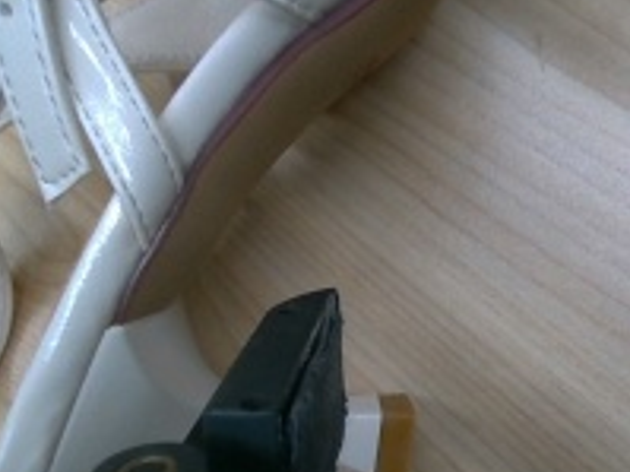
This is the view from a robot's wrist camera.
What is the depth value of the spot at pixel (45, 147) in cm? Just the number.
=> 10.6
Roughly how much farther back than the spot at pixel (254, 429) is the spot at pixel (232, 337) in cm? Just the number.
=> 8.5
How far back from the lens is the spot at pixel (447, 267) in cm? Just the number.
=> 15.0
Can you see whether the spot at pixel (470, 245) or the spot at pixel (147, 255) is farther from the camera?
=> spot at pixel (470, 245)
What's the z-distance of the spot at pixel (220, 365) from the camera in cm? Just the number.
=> 15.4
